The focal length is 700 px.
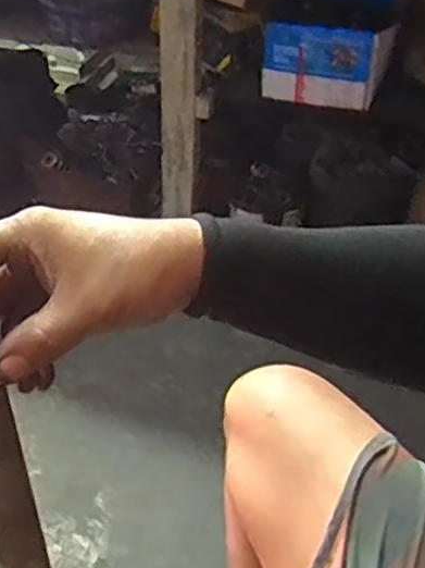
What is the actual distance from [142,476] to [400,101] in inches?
30.48

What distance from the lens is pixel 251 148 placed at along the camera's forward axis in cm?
147.6

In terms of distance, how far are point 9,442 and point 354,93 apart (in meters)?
1.002

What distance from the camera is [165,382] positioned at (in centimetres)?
131.0

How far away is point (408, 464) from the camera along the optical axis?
2.267ft

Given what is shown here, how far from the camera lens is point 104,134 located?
1.516 metres

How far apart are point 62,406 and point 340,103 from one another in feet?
2.359

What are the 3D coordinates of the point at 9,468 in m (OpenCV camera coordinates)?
(-0.112, 0.100, 0.388)

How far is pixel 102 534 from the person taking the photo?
44.02 inches

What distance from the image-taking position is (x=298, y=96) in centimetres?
124.3

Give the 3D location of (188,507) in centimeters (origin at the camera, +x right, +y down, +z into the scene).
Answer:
(-4.5, 35.8, 120.2)

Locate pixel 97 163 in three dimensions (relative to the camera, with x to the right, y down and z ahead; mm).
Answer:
(-248, -258, 1464)

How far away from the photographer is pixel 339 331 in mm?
473

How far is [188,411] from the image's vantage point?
4.257 feet

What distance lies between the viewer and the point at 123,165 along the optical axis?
4.833 ft
